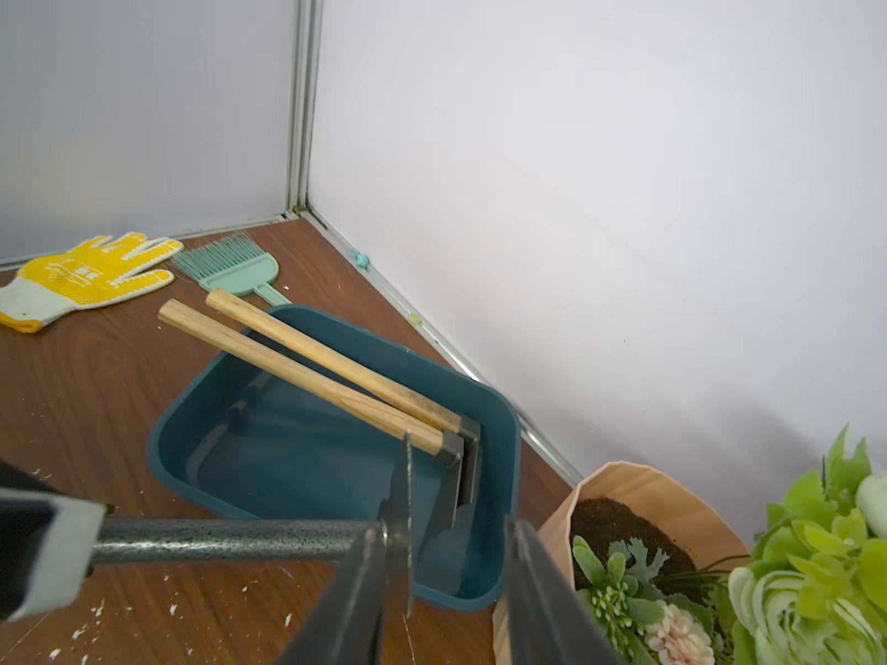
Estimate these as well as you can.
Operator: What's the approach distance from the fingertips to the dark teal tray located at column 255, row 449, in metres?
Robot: ~0.267 m
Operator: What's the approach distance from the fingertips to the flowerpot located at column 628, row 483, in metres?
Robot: ~0.192 m
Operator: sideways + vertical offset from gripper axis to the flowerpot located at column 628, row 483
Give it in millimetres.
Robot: right: 174 mm, then down: 181 mm
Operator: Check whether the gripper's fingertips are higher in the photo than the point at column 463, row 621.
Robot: yes
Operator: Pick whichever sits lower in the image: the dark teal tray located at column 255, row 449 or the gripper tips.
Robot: the gripper tips
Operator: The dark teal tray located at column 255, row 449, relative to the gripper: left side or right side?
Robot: left
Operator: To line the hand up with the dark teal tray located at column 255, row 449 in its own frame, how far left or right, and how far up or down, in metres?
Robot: left: 0.213 m, then down: 0.215 m
